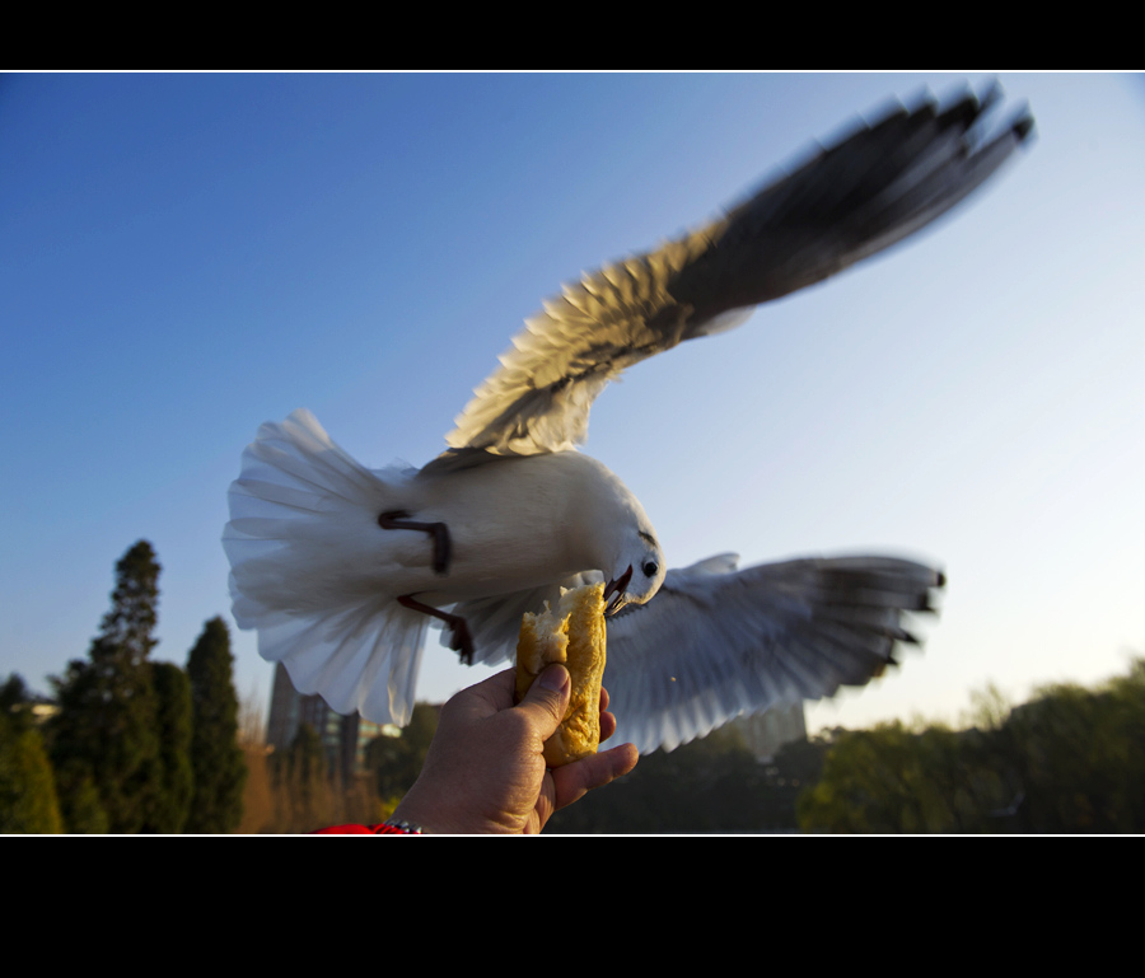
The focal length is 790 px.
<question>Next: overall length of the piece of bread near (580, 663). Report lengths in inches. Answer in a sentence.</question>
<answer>At full length, the piece of bread near (580, 663) measures close to 4.3 inches.</answer>
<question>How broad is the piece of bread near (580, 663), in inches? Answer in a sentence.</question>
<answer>The breadth of the piece of bread near (580, 663) is about 2.2 inches.</answer>
